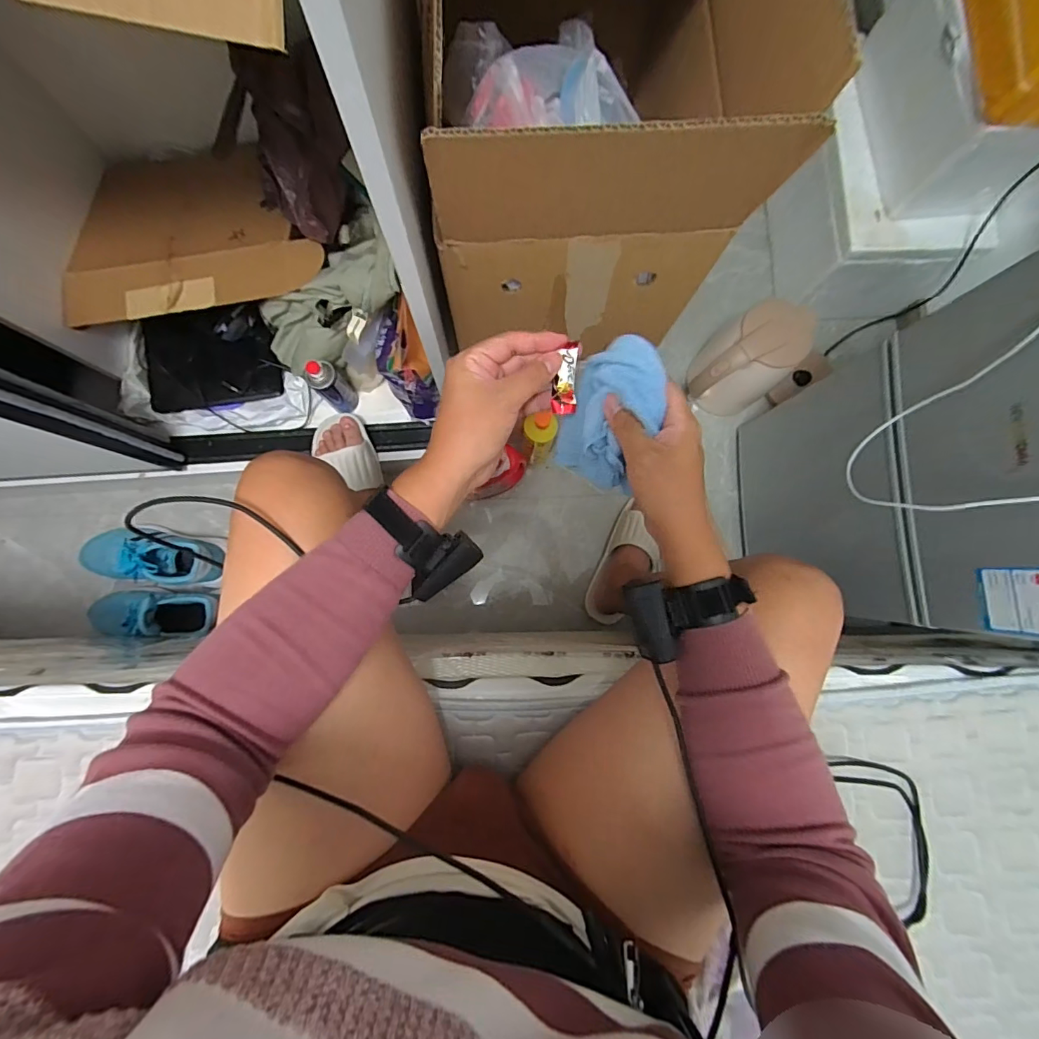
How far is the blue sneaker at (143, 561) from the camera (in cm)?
94.5
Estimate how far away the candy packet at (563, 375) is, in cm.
41.6
